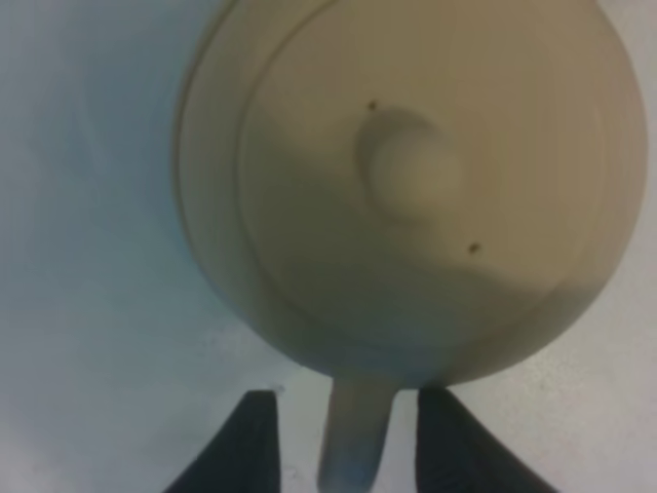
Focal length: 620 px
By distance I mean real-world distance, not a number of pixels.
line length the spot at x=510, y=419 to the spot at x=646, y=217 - 6.8 cm
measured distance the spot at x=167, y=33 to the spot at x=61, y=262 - 6.5 cm
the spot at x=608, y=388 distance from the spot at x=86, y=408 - 14.7 cm
